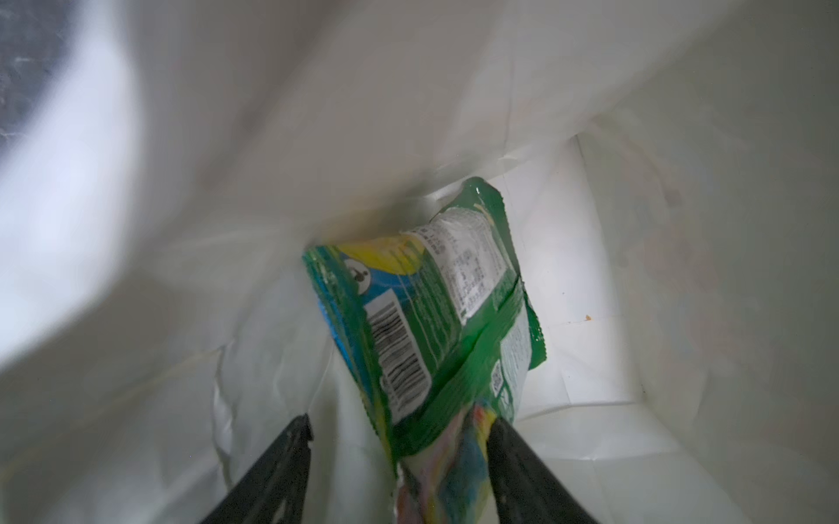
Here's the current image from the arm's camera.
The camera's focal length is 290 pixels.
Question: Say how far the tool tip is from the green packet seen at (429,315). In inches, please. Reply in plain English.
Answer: Straight-line range from the fingertips to the green packet seen at (429,315): 1.4 inches.

